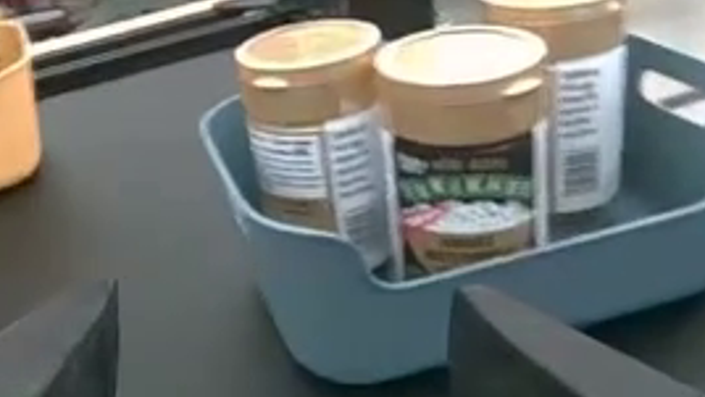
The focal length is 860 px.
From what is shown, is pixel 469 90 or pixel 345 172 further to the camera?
pixel 345 172

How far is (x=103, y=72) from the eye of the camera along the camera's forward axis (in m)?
0.690

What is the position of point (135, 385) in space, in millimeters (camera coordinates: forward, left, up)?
(341, 89, -76)

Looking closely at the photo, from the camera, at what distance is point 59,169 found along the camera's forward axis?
53.8 cm

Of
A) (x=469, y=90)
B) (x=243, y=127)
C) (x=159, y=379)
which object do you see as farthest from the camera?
(x=243, y=127)

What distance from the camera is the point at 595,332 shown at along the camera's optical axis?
350 millimetres

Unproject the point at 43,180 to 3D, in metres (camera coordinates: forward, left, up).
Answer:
(0.529, 0.200, 0.012)

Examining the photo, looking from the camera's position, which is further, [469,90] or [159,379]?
[159,379]

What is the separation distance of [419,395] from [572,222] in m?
0.122

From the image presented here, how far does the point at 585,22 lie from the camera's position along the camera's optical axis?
1.169 ft

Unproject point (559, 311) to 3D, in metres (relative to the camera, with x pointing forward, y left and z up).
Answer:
(0.334, -0.074, -0.042)

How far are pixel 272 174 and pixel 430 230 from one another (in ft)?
0.232

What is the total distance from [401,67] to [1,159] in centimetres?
29.9

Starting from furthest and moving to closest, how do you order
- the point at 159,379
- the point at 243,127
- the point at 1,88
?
the point at 1,88 > the point at 243,127 > the point at 159,379

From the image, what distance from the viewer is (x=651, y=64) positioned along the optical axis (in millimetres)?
398

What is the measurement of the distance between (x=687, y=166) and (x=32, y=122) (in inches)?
14.41

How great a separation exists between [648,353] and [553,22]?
0.132 meters

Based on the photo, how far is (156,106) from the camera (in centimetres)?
62.2

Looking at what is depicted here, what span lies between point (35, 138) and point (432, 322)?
32.1 centimetres

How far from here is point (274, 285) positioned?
12.33 inches

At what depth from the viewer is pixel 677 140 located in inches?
15.14

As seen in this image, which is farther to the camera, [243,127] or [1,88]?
[1,88]

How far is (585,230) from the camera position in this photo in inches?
15.90
